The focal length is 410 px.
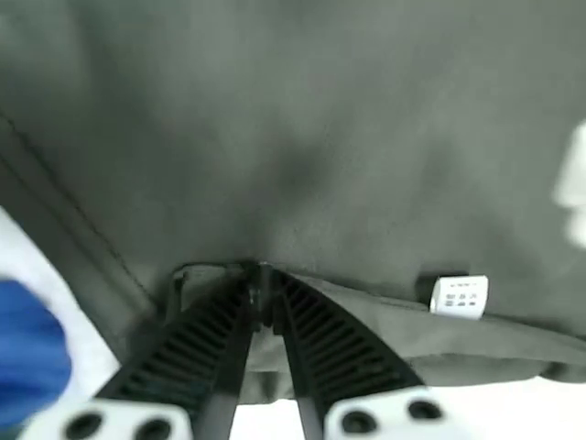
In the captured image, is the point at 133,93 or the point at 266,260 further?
the point at 266,260

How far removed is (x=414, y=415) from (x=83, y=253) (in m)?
0.107

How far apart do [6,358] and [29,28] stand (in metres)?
0.095

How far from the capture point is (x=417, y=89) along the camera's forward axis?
0.379 feet

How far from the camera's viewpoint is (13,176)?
0.384 feet

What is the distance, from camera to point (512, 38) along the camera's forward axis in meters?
0.108

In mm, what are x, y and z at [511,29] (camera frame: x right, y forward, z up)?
(56, 106, 49)

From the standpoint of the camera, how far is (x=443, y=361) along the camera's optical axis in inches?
6.22

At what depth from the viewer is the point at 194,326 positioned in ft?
0.327

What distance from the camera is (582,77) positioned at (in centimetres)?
11.2

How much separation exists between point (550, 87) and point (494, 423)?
0.149 metres

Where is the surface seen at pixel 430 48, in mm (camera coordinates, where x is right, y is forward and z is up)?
(36, 109, 45)

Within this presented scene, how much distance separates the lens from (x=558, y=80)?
113mm

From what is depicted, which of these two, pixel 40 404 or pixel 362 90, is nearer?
pixel 362 90

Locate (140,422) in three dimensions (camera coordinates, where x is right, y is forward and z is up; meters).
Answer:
(-0.026, 0.070, -0.034)

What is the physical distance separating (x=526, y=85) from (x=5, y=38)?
136mm

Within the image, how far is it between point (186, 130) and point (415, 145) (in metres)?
0.067

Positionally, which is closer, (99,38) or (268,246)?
(99,38)

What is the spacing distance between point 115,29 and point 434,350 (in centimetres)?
14.2

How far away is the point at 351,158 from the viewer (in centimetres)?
12.4

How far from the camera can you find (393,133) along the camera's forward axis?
0.123 metres
